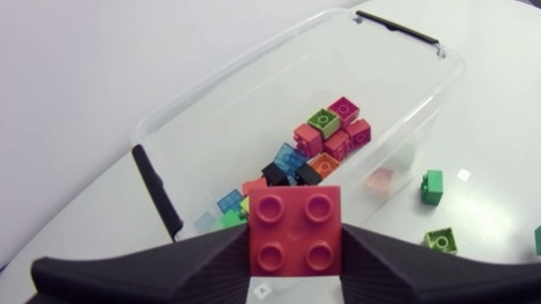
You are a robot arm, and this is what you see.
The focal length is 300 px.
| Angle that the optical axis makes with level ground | 48 deg |
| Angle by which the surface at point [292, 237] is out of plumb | 61 deg |
